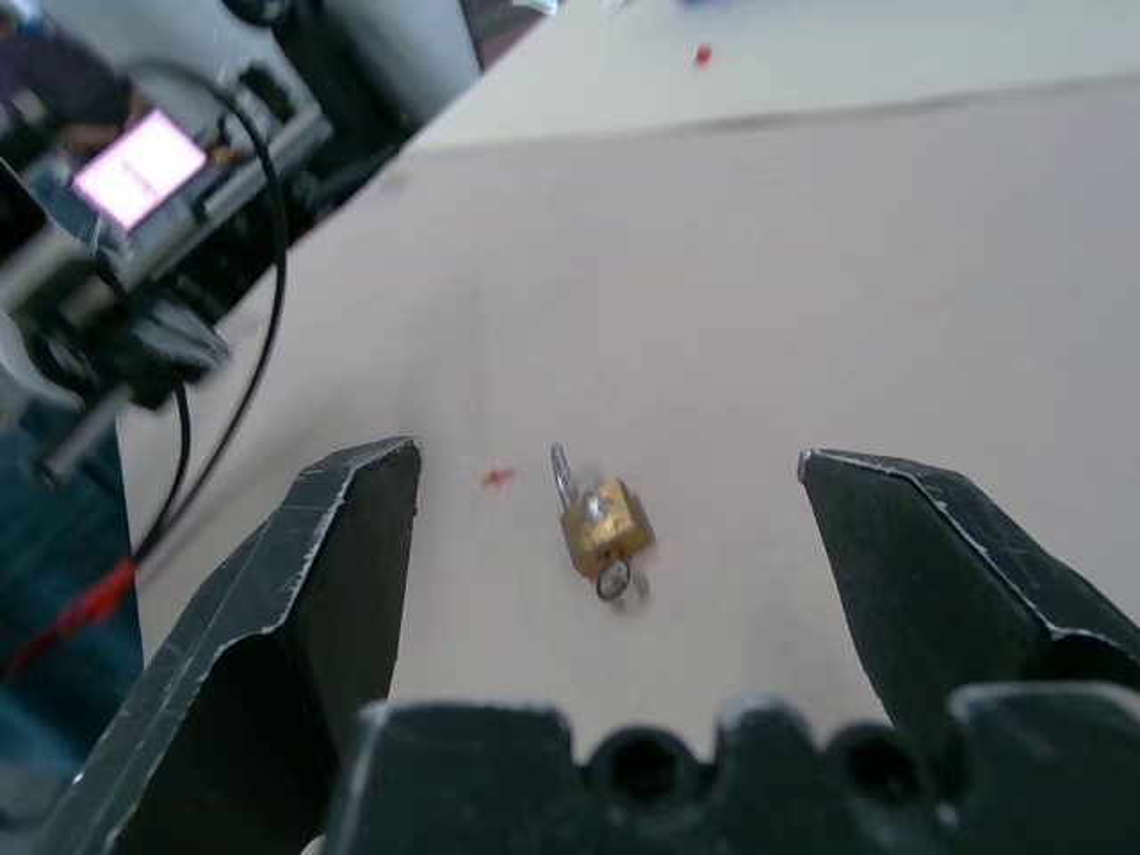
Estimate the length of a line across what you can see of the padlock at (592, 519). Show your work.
Real size ≈ 2.5 cm
Edge pixels: (563, 528), (642, 506)
Apparent size = sqrt((642 - 563)^2 + (528 - 506)^2) = 82 px
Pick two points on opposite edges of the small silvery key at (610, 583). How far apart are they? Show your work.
Real size ≈ 1.2 cm
Edge pixels: (599, 595), (629, 565)
Apparent size = sqrt((629 - 599)^2 + (595 - 565)^2) = 42 px
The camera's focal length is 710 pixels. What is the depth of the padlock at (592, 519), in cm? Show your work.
Distance = focal length * real size / apparent size = 710 * 2.5 / 82 = 21.6 cm
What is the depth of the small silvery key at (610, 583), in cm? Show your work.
Distance = focal length * real size / apparent size = 710 * 1.2 / 42 = 20.3 cm
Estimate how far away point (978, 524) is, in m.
0.069
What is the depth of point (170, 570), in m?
0.332
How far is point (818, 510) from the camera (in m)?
0.099
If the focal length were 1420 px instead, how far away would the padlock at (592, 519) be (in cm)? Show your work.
Distance = focal length * real size / apparent size = 1420 * 2.5 / 82 = 43.3 cm
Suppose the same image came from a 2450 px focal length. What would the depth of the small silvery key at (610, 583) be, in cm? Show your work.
Distance = focal length * real size / apparent size = 2450 * 1.2 / 42 = 70.0 cm
